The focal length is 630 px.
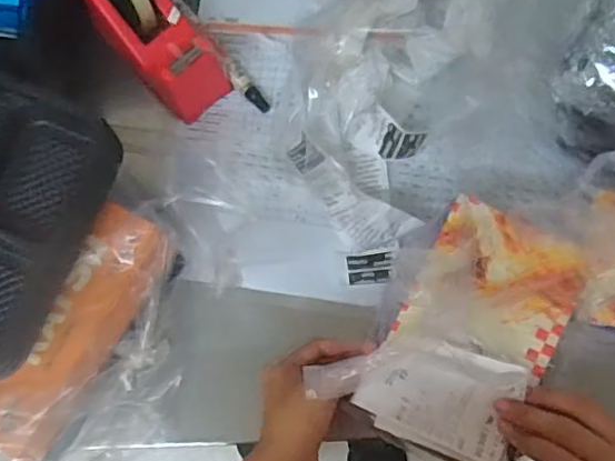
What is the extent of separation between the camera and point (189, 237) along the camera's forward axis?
1.833ft

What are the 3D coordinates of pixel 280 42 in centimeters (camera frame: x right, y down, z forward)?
(-2.8, -17.5, 62.4)

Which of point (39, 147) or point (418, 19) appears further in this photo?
point (418, 19)

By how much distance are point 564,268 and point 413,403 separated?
146mm

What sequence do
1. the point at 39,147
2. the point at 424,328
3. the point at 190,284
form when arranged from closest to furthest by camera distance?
the point at 424,328
the point at 39,147
the point at 190,284

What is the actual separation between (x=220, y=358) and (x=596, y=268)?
0.339 metres

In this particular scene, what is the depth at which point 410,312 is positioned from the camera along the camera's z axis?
1.497ft

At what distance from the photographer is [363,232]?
1.792ft

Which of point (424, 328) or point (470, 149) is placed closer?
point (424, 328)

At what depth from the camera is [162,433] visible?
20.59 inches

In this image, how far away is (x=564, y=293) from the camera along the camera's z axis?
462mm

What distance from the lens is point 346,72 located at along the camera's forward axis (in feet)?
1.919

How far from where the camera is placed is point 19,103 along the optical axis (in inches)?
19.50

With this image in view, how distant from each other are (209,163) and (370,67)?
167 millimetres

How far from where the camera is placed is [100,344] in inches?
19.38

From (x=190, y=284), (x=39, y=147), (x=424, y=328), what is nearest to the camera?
(x=424, y=328)

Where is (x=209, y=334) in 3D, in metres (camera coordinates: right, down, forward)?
(-0.095, 0.102, 0.594)

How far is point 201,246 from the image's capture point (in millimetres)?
565

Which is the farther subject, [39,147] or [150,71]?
[150,71]

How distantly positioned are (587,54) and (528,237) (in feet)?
0.518

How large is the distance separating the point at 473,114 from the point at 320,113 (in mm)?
130

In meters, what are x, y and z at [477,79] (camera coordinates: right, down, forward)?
(0.137, -0.120, 0.547)

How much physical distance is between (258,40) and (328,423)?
37.7cm
